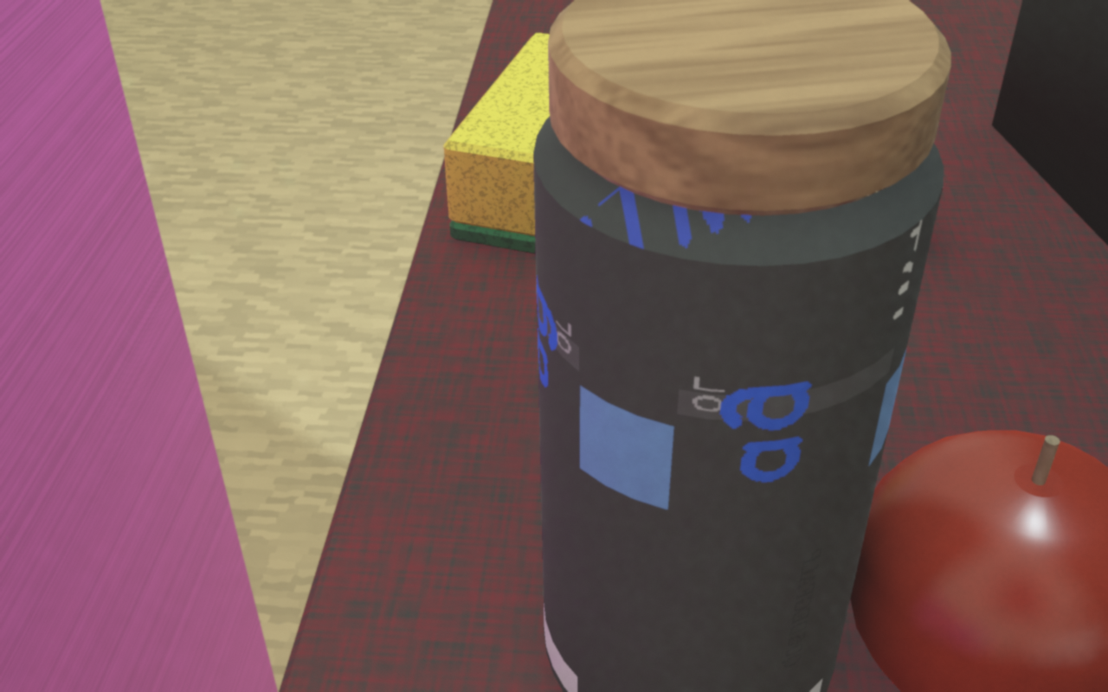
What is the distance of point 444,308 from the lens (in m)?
0.354

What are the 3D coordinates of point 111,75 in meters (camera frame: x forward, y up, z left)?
(0.599, 0.136, 0.223)

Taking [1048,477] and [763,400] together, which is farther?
[1048,477]

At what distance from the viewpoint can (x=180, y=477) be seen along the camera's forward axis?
71.4 cm

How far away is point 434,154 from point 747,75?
6.745ft

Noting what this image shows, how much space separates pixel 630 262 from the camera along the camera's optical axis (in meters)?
0.163

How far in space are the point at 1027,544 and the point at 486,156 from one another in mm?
204

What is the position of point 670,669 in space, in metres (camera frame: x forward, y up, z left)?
(0.213, -0.058, -0.021)

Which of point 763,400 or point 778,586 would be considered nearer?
point 763,400

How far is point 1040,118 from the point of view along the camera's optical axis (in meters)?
0.407

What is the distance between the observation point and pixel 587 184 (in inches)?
6.58

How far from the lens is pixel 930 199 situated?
16.8 cm

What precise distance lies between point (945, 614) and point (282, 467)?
1395mm

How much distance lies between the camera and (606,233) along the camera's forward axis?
0.163 meters

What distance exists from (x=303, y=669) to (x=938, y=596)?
0.431 ft

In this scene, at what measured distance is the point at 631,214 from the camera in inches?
6.38

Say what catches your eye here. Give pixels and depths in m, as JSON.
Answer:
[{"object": "jar", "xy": [723, 325], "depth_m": 0.164}]

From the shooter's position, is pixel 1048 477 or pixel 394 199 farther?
pixel 394 199
